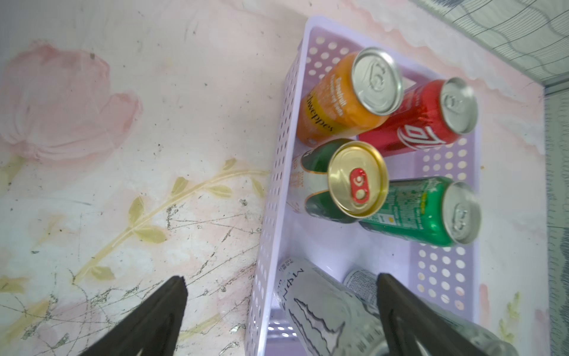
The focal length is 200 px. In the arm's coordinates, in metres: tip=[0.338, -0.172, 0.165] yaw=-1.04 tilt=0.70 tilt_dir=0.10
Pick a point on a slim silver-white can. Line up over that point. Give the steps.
Slim silver-white can: pixel (336, 323)
Spot straight below the gripper: (239, 240)
Error right in the image ~ 0.045 m
Error up in the image ~ -0.034 m
Image right, in the arm's axes = (cos(yaw), sin(yaw)) = (cos(-1.04), sin(-1.04)) = (0.506, -0.862)
Image up, in the arm's axes = (-sin(yaw), cos(yaw)) = (0.862, 0.506)
Move = error right * image right + error up * image up = 0.045 * (0.506, -0.862) + (-0.034) * (0.862, 0.506) = (-0.007, -0.056) m
New position = tip + move = (0.338, -0.172) + (-0.007, -0.056) = (0.331, -0.228) m
Length of the move = sqrt((-0.007)**2 + (-0.056)**2) = 0.056 m
Lined up to begin with (within 0.02 m)? 0.056 >= 0.02, so no
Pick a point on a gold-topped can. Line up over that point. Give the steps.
Gold-topped can: pixel (338, 184)
Spot straight below the gripper: (239, 240)
Error right in the image ~ 0.054 m
Error up in the image ~ 0.051 m
Image right, in the arm's axes = (cos(yaw), sin(yaw)) = (cos(-1.04), sin(-1.04)) = (0.506, -0.862)
Image up, in the arm's axes = (-sin(yaw), cos(yaw)) = (0.862, 0.506)
Move = error right * image right + error up * image up = 0.054 * (0.506, -0.862) + 0.051 * (0.862, 0.506) = (0.071, -0.021) m
New position = tip + move = (0.338, -0.172) + (0.071, -0.021) = (0.409, -0.193) m
Length of the move = sqrt(0.071**2 + (-0.021)**2) = 0.074 m
Lined up to begin with (within 0.02 m)? 0.074 >= 0.02, so no
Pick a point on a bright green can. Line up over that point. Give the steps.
Bright green can: pixel (429, 211)
Spot straight below the gripper: (239, 240)
Error right in the image ~ 0.157 m
Error up in the image ~ 0.030 m
Image right, in the arm's axes = (cos(yaw), sin(yaw)) = (cos(-1.04), sin(-1.04)) = (0.506, -0.862)
Image up, in the arm's axes = (-sin(yaw), cos(yaw)) = (0.862, 0.506)
Move = error right * image right + error up * image up = 0.157 * (0.506, -0.862) + 0.030 * (0.862, 0.506) = (0.105, -0.120) m
New position = tip + move = (0.338, -0.172) + (0.105, -0.120) = (0.443, -0.292) m
Length of the move = sqrt(0.105**2 + (-0.120)**2) = 0.159 m
Lined up to begin with (within 0.02 m)? 0.159 >= 0.02, so no
